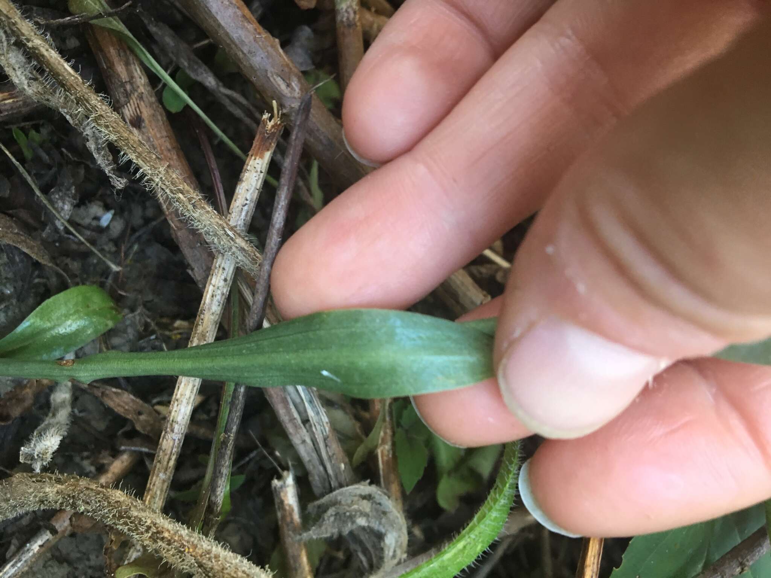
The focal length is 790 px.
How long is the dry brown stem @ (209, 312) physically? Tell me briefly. About 6.3cm.
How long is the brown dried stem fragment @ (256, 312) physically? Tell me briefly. About 6.7cm.
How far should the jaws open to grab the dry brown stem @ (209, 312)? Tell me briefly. Roughly 0.3cm.
